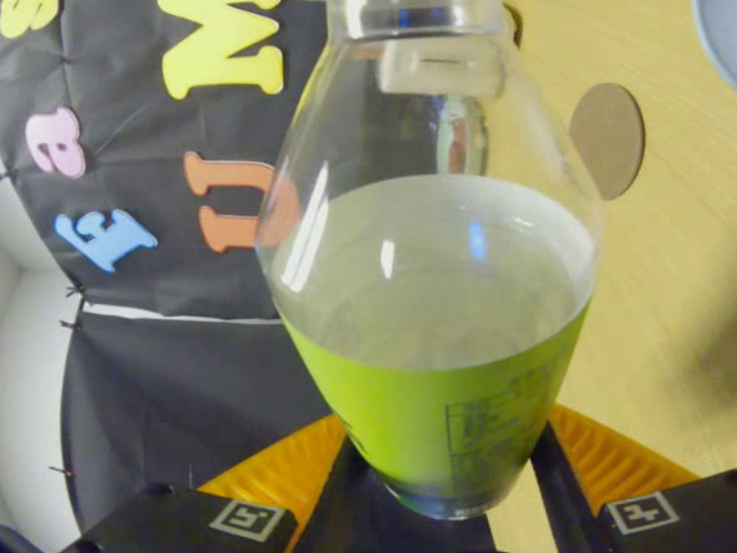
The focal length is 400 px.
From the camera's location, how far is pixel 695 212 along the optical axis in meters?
0.17

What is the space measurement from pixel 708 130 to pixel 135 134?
1031 mm

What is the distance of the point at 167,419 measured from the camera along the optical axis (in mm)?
900

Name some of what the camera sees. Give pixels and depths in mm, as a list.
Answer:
- bottle (433, 195): 57 mm
- juice (433, 283): 60 mm
- coaster (607, 139): 251 mm

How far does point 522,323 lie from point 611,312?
0.24m

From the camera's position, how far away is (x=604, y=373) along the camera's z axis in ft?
0.85

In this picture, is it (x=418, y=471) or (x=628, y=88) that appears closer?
(x=418, y=471)

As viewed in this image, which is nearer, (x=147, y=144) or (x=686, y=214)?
(x=686, y=214)

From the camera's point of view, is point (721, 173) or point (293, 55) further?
point (293, 55)

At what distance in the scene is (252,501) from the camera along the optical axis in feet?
0.28

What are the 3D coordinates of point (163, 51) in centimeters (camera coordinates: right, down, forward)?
(-46.1, -50.0, 62.4)

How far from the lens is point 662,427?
0.586 ft

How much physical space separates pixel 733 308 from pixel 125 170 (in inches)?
45.12

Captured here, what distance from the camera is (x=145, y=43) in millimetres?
600

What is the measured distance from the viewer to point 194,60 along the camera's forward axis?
2.129 feet

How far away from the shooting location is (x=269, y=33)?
0.61 m

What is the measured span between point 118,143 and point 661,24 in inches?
41.81

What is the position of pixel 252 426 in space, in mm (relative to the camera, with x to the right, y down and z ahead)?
(-302, 421, 904)
